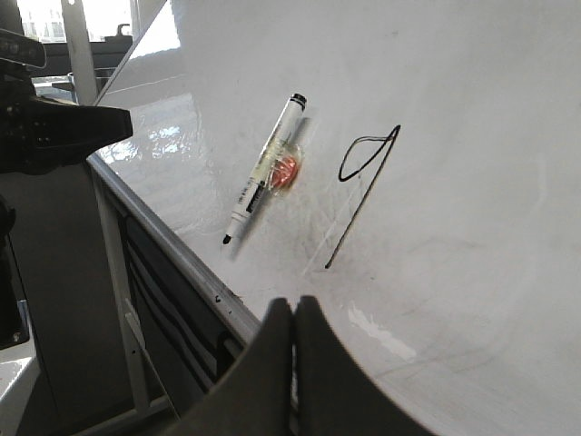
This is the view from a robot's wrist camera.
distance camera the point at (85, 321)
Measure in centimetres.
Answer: 114 cm.
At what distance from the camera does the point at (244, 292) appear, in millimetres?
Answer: 345 mm.
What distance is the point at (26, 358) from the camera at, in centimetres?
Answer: 45 cm.
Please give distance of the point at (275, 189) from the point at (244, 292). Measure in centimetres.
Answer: 9 cm.
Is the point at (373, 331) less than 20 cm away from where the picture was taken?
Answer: No.
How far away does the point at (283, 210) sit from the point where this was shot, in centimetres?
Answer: 36 cm.
